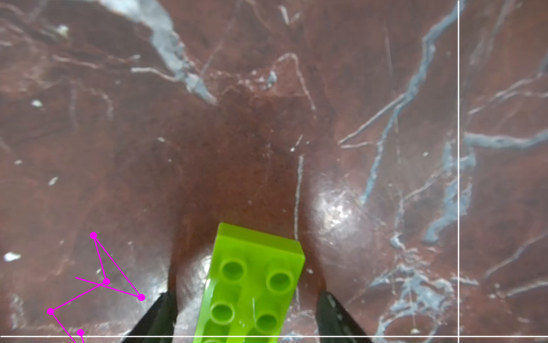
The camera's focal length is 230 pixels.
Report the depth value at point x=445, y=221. 0.098 m
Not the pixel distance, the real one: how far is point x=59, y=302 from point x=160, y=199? 0.064 m
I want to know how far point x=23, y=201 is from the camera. 0.076 m
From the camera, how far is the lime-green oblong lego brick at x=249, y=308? 0.084 m
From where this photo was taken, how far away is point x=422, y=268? 0.102 m
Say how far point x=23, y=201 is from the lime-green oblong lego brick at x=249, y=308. 0.092 m
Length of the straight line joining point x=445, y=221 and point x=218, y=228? 0.085 m
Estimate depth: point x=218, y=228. 0.083 m
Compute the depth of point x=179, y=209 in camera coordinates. 0.084 m
